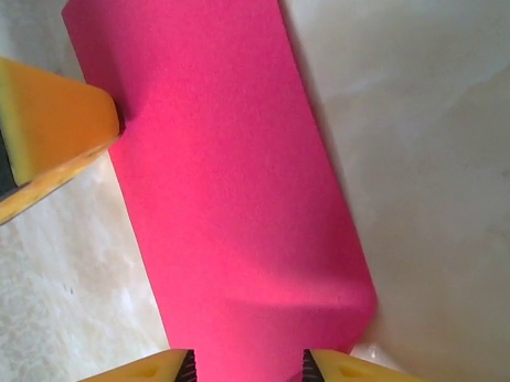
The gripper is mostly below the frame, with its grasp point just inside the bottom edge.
fingertip move to the pink paper at (253, 258) (meters; count left and up and forward as positive) = [-0.001, +0.007, +0.032]
